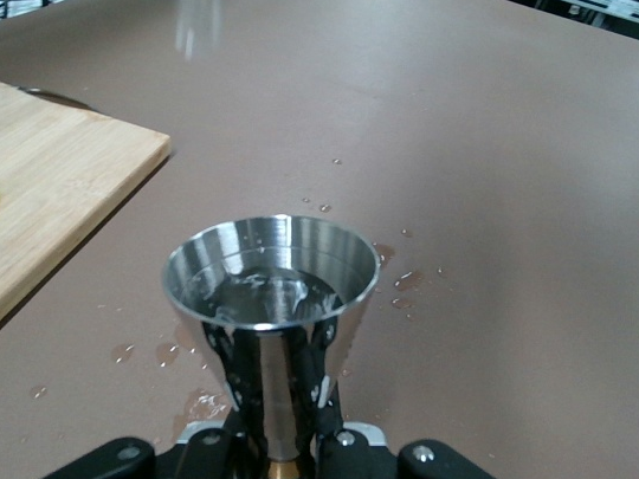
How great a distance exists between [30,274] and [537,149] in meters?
0.552

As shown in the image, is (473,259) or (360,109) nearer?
(473,259)

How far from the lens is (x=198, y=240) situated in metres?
0.116

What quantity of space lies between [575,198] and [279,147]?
1.077ft

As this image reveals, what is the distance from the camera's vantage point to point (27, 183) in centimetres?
32.7

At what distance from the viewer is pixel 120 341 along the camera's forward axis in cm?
27.5

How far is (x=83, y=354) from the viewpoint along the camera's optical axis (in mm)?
264

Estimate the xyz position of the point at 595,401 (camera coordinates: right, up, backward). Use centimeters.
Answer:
(18.9, -11.1, -31.3)

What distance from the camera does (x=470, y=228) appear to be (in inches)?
16.70

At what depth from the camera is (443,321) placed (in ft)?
1.108

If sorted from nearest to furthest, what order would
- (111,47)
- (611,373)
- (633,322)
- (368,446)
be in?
(368,446)
(611,373)
(633,322)
(111,47)

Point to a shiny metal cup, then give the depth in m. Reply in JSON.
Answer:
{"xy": [271, 291], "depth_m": 0.120}

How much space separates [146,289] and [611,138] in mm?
647

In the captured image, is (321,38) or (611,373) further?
(321,38)

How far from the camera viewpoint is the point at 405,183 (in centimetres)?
45.4

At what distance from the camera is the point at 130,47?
546mm

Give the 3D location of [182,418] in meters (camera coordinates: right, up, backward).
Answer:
(-0.074, -0.097, -0.250)

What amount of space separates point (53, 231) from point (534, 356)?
13.53 inches
